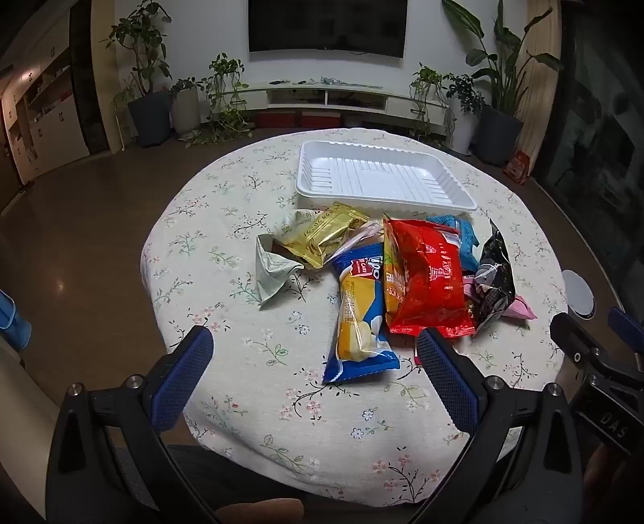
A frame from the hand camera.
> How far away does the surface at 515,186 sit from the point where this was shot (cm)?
Approx. 163.7 cm
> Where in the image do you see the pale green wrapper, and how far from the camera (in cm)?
273,270, 22.5 cm
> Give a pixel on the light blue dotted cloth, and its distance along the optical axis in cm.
I can't find the light blue dotted cloth in this picture.
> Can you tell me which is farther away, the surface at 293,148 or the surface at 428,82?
The surface at 428,82
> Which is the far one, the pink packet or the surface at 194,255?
The surface at 194,255
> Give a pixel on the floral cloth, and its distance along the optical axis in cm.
250,403, 16.7 cm
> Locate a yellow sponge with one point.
I'd need a view that shows the yellow sponge, and this one doesn't.
